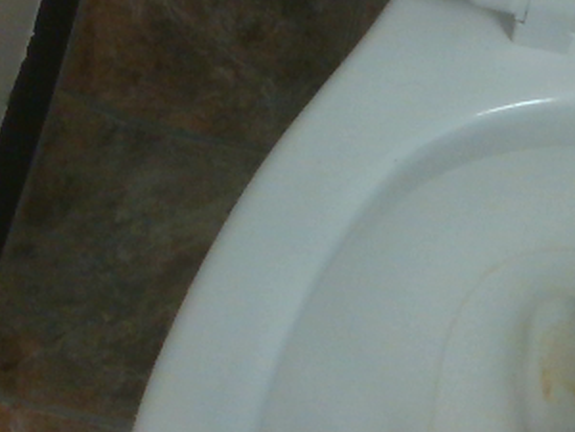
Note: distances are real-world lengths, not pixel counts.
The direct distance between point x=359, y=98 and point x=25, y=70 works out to 33.7 centimeters.
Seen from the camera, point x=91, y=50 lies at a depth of 75.1 centimeters.
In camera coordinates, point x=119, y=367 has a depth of 70.9 centimeters.
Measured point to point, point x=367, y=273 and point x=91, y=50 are 37.6 centimeters apart.
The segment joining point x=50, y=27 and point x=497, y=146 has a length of 37.0 centimeters.
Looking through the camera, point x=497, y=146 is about 40.3 centimeters away.
